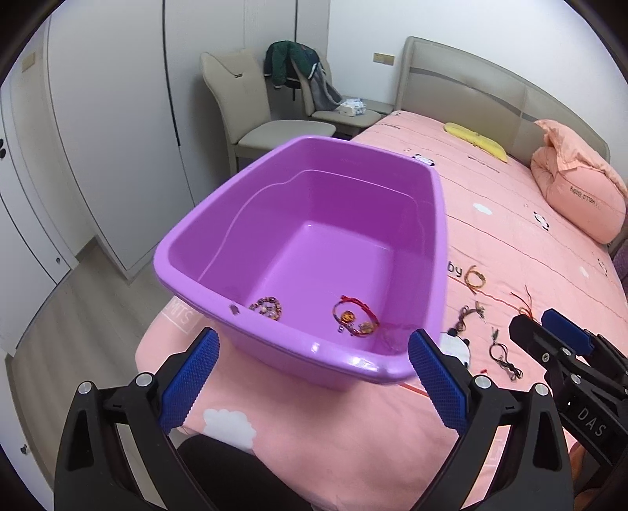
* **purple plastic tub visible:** Yes.
